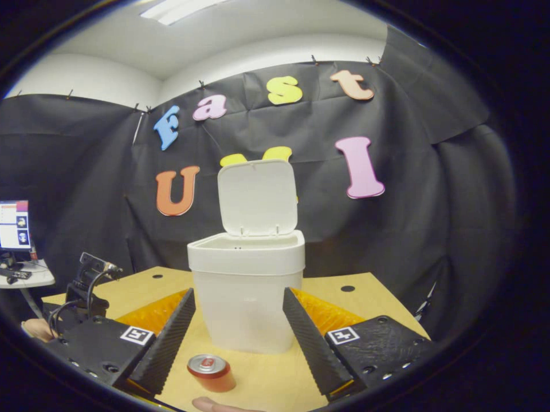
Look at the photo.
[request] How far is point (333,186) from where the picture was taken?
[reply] Maybe 28.5 inches.
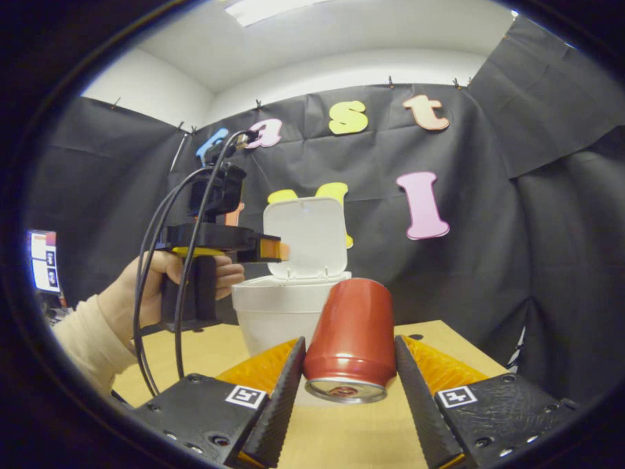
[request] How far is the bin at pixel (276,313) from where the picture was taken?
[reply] Maybe 11.9 inches.
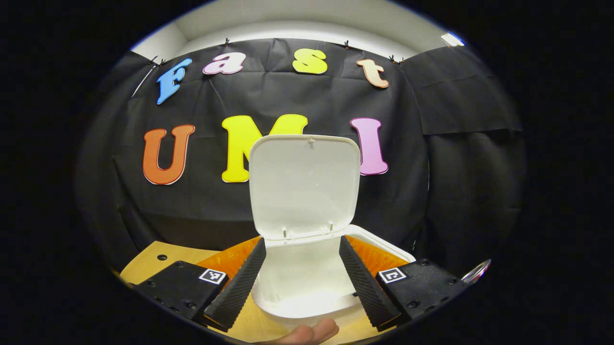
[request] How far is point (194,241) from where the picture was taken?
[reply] Maybe 17.8 inches.
